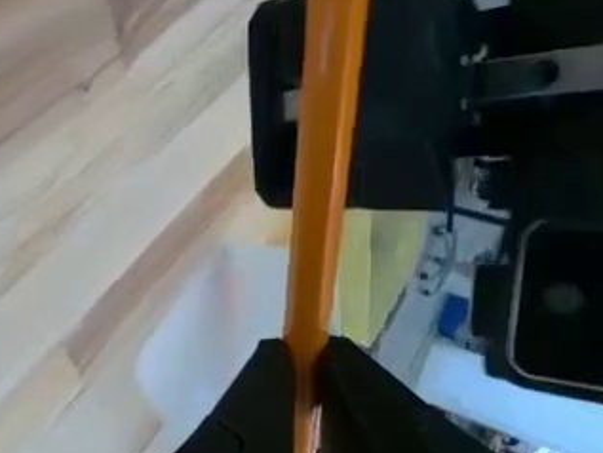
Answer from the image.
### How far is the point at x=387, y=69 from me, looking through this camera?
5.1 in

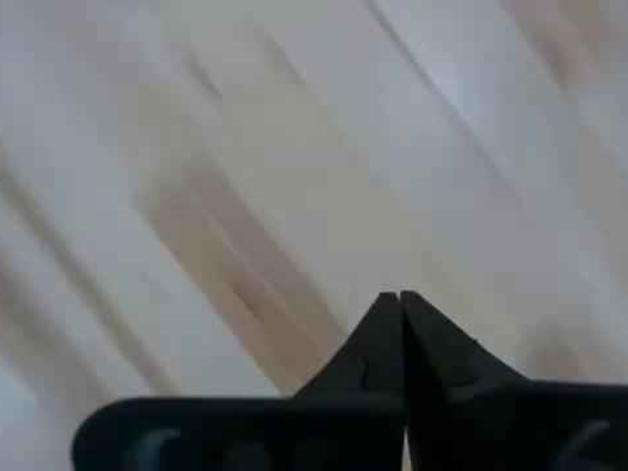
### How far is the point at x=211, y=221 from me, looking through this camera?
7.5 in

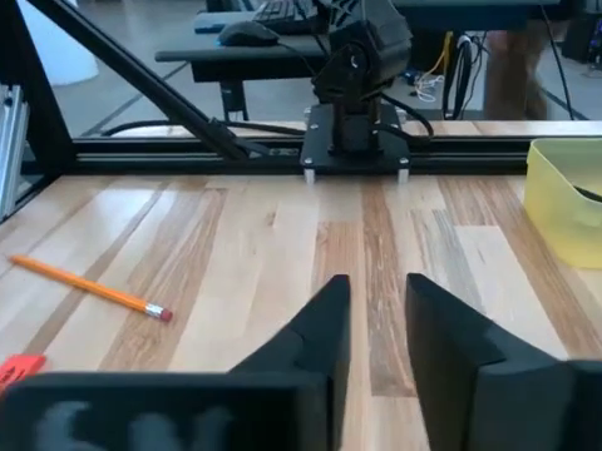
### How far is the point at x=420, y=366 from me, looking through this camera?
3.6 in

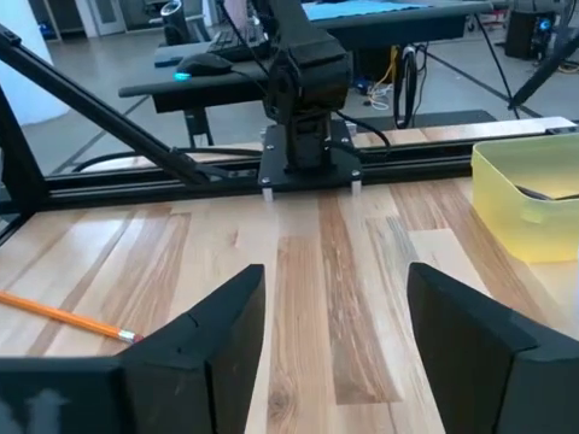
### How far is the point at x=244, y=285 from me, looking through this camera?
3.6 in

